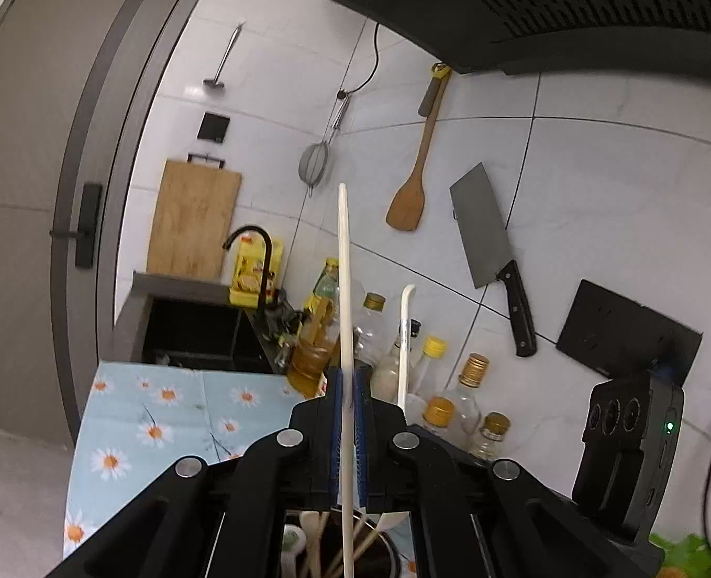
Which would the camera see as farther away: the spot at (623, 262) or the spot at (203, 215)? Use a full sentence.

Looking at the spot at (623, 262) and the spot at (203, 215), the one further back is the spot at (203, 215).

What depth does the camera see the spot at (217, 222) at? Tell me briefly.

Measured from the camera, the spot at (217, 222) is 0.960m away.

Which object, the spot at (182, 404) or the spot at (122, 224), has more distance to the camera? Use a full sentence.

From the camera's viewpoint, the farther of the spot at (182, 404) and the spot at (122, 224) is the spot at (122, 224).

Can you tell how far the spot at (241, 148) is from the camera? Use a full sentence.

The picture puts the spot at (241, 148) at a depth of 0.930m.

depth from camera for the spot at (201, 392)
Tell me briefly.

The spot at (201, 392) is at a depth of 0.538m.

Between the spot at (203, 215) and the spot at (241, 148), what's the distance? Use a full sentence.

The direct distance between the spot at (203, 215) and the spot at (241, 148) works out to 0.246m.

